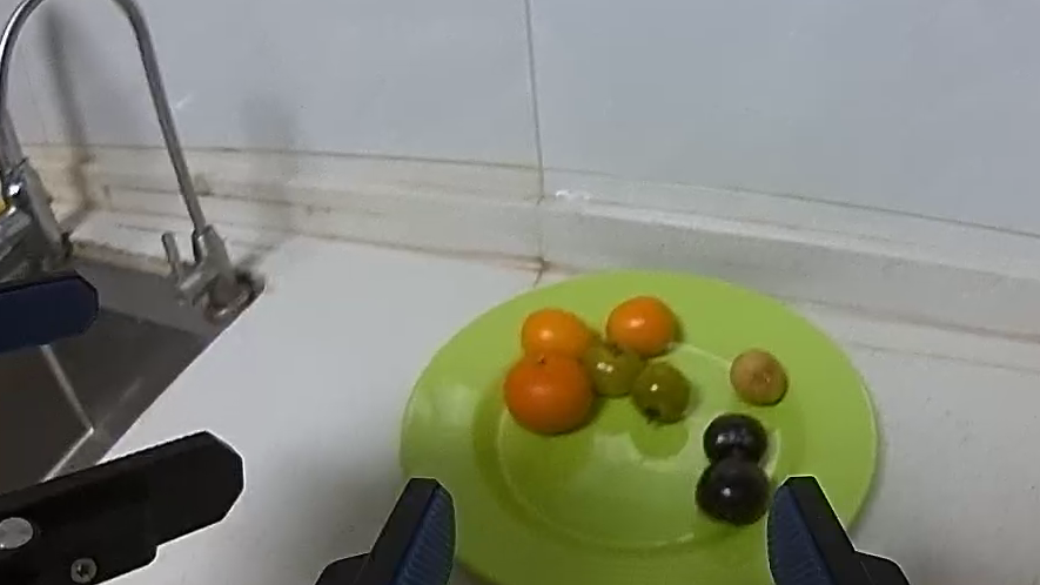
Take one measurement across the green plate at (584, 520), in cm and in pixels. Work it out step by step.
True size ≈ 21.3 cm
Opposite edges: (402, 445), (876, 445)
Size in pixels = 876 - 402 = 474 px
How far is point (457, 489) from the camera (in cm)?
29.9
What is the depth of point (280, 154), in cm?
49.6
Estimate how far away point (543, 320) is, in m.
0.363
